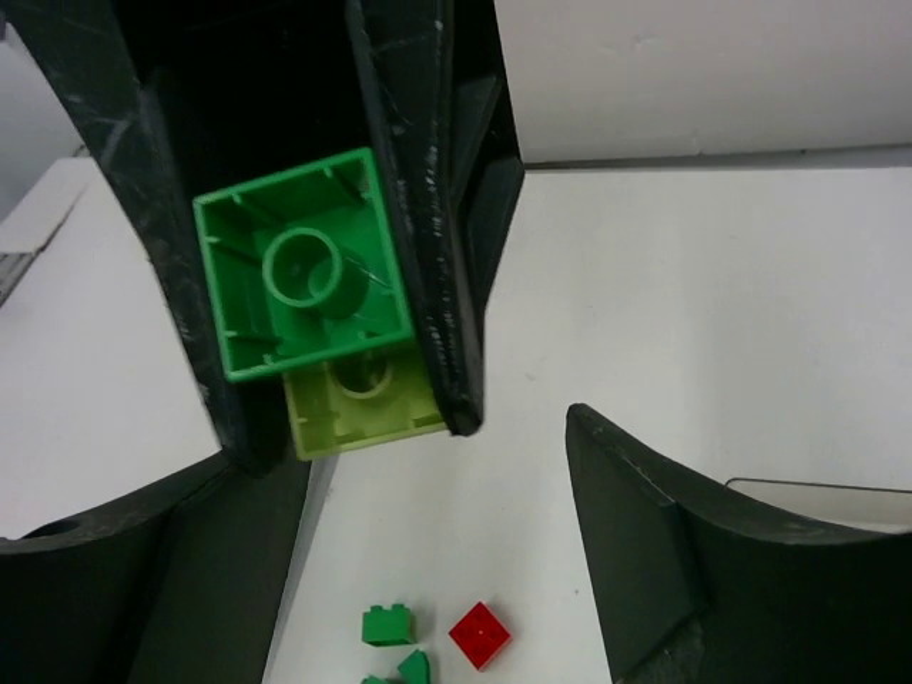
The horizontal direction the green lego at <295, 242> must move in the image to reach the small red lego at <479, 634> is right.
depth from camera, the small red lego at <479, 634> vs the green lego at <295, 242>: farther
toward the green brick at <372, 398>, the camera-relative depth direction for the small red lego at <479, 634>: closer
The vertical direction in the picture that takes the small red lego at <479, 634> to the green lego at <295, 242> is up.
The answer for where the green brick at <372, 398> is vertically in the image relative to the small red lego at <479, 634> is up.
